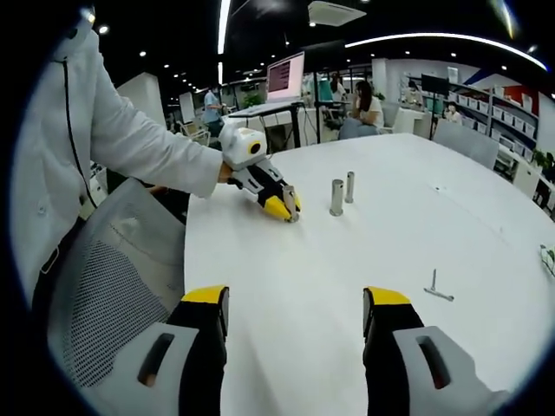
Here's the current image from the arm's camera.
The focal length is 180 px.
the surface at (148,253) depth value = 24.5 centimetres
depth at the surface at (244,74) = 425.8 centimetres
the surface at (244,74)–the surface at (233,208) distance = 573.3 centimetres
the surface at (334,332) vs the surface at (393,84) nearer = The surface at (334,332)
